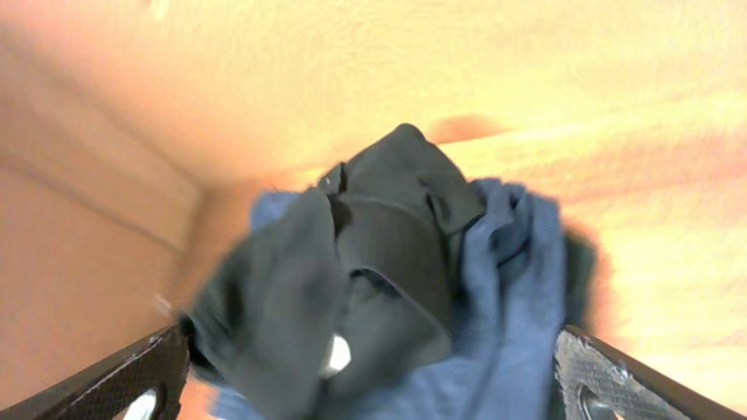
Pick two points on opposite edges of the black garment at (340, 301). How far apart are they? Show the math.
Real size ≈ 21.1 cm
Edge pixels: (233, 387), (475, 194)
Size in the image = sqrt((475 - 233)^2 + (387 - 194)^2) = 310 px
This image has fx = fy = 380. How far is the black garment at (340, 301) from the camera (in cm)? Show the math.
Distance from the camera = focal length * real size / size in the image = 380 * 21.1 / 310 = 25.9 cm
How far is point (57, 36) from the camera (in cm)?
37.9
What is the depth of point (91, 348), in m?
0.434
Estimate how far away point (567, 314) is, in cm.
29.0
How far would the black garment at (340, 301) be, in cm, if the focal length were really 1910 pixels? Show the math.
Distance from the camera = focal length * real size / size in the image = 1910 * 21.1 / 310 = 130.0 cm
